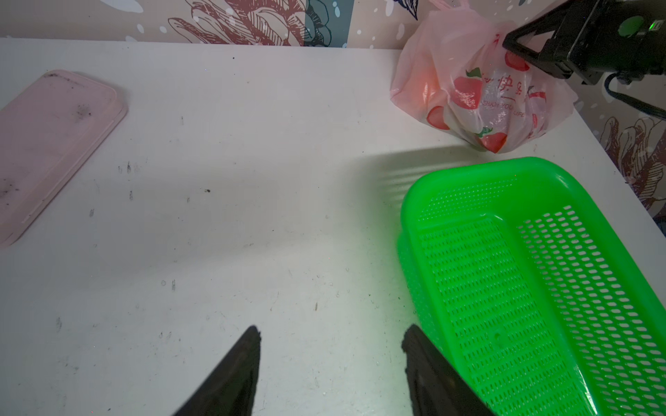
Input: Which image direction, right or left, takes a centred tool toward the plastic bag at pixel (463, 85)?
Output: right
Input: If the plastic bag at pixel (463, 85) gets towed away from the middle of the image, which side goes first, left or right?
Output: right
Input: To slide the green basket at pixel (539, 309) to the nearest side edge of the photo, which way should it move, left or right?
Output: right
